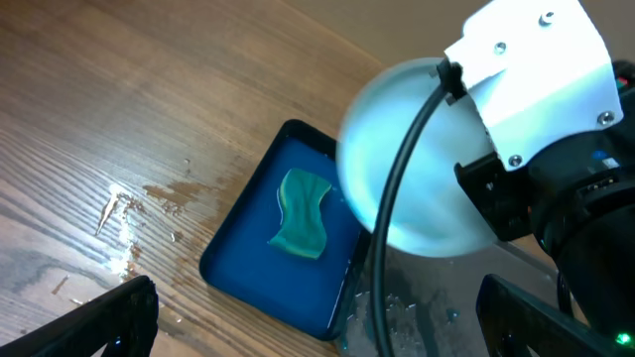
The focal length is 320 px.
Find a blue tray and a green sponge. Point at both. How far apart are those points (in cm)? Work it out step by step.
Blue tray: at (299, 288), depth ≈ 41.4 cm
Green sponge: at (301, 237), depth ≈ 41.6 cm
Offset in the image plane ≈ 6.5 cm
Depth offset = 41.6 - 41.4 = 0.2 cm
Straight-line distance = sqrt(offset in the image plane^2 + depth offset^2) = sqrt(6.5^2 + 0.2^2) = 6.5 cm
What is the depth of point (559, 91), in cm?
13.9
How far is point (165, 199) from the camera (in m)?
0.41
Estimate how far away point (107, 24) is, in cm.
49.7
